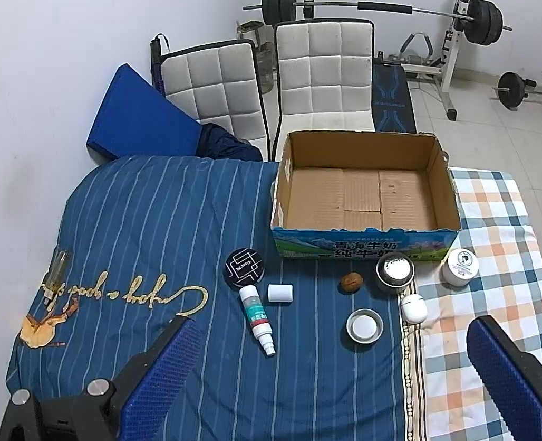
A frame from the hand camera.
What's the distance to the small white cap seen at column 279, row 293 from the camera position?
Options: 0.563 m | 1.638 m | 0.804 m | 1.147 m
0.563 m
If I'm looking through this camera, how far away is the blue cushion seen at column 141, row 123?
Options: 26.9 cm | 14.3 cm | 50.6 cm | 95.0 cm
95.0 cm
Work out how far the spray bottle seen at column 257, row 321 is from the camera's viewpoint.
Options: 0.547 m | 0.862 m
0.547 m
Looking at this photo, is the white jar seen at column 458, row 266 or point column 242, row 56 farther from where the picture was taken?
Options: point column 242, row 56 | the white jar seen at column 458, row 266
point column 242, row 56
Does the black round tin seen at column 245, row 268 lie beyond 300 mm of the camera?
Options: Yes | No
Yes
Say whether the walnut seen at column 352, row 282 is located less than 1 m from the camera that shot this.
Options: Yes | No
Yes
